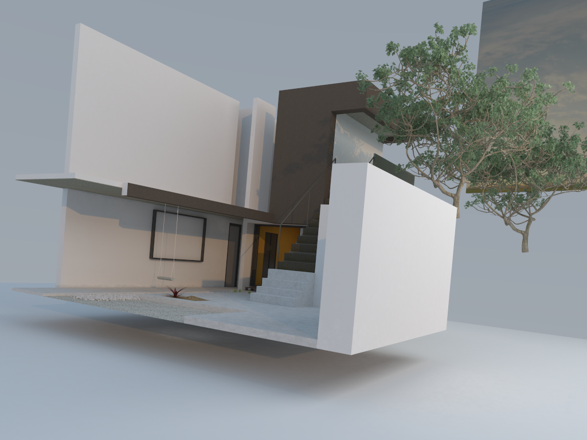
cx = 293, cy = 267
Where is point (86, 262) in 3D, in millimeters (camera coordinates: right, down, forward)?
(-4763, -118, 11632)

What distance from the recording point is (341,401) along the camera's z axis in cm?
641

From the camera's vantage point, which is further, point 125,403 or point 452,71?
point 452,71

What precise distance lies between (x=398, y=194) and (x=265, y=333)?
267 cm

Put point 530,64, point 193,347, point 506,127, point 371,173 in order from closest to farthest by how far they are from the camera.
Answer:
point 371,173 → point 193,347 → point 506,127 → point 530,64

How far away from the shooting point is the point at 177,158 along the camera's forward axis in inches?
542

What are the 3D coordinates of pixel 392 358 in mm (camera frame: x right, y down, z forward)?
(1924, 1753, 9793)

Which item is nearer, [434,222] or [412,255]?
[412,255]

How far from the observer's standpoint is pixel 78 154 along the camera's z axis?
11.3 m

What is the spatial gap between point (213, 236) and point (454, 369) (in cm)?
854

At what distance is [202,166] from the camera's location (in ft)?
47.8

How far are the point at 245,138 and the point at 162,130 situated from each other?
3748 millimetres

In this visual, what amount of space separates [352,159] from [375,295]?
8.82 m

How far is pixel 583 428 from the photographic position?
6.13 m

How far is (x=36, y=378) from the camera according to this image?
628 cm

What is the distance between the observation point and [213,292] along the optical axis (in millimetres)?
13427

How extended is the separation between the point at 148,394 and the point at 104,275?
680 cm

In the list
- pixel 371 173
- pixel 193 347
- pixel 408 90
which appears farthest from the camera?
pixel 408 90

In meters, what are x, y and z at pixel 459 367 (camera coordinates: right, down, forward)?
(3.09, 1.86, 9.43)

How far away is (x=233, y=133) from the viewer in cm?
1562

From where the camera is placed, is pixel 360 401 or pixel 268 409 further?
pixel 360 401

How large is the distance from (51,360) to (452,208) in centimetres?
720

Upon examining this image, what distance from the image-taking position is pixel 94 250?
465 inches
